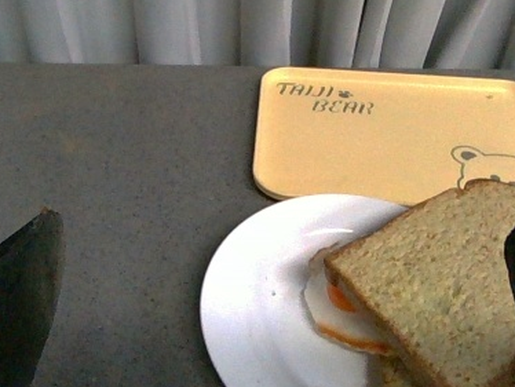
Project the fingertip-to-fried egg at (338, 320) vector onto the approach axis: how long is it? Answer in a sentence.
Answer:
The along-axis distance from the fingertips to the fried egg at (338, 320) works out to 15.7 cm.
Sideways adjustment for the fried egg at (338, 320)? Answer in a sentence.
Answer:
Measured sideways from the fingers, the position of the fried egg at (338, 320) is 5.8 cm right.
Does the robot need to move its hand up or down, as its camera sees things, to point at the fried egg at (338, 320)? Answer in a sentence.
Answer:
Aiming the end effector at the fried egg at (338, 320) requires, in the camera image, a move down.
